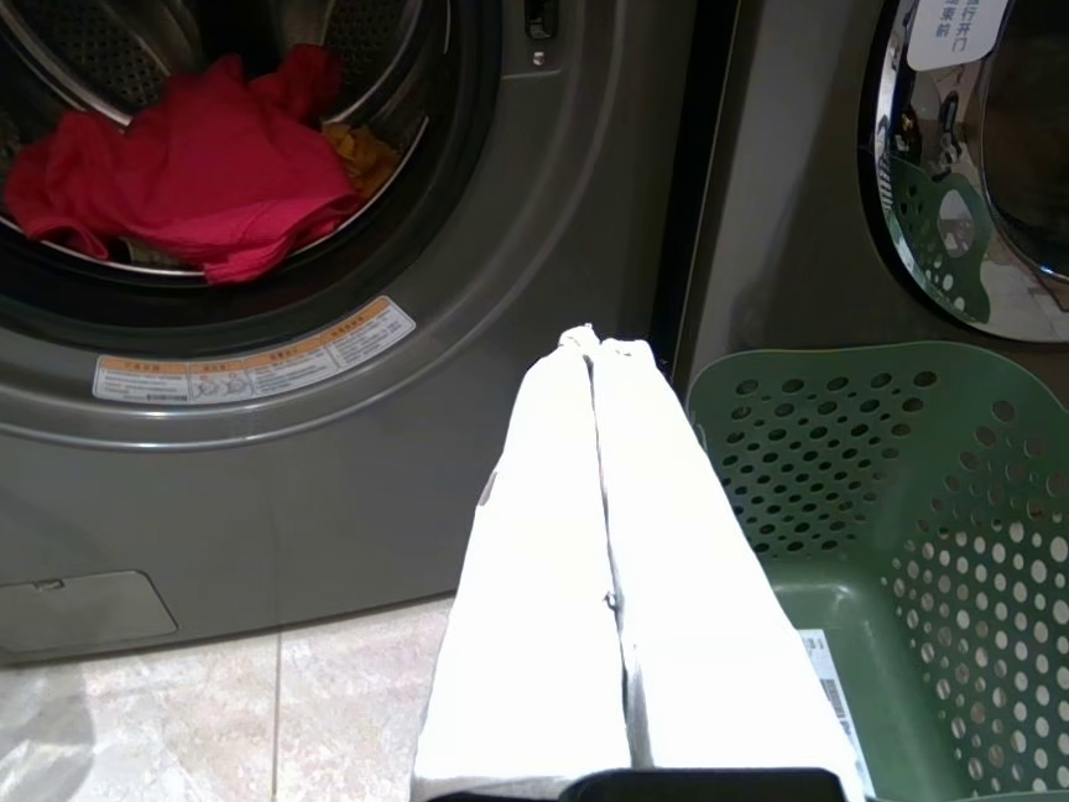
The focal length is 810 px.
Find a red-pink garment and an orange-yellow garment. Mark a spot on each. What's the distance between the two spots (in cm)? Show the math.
Red-pink garment: pixel (187, 171), depth ~ 61.9 cm
Orange-yellow garment: pixel (359, 150), depth ~ 70.3 cm
Difference in the image plane ~ 12.5 cm
Depth difference = 70.3 - 61.9 = 8.4 cm
Straight-line distance = sqrt(difference in the image plane**2 + depth difference**2) = sqrt(12.5**2 + 8.4**2) = 15.1 cm
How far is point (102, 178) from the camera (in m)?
0.612
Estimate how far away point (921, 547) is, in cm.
76.0
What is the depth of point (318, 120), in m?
0.709
